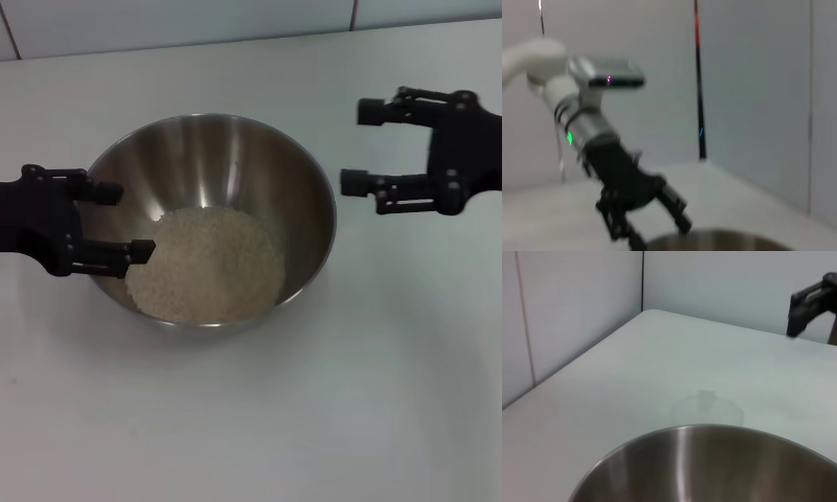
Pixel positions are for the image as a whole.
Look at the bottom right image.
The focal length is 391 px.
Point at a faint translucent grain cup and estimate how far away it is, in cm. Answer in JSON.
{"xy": [707, 408], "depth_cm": 52.2}
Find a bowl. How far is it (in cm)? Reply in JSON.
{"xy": [688, 483], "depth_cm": 34.8}
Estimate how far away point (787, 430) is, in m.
0.493
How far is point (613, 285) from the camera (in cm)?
69.2
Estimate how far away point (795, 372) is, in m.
0.623
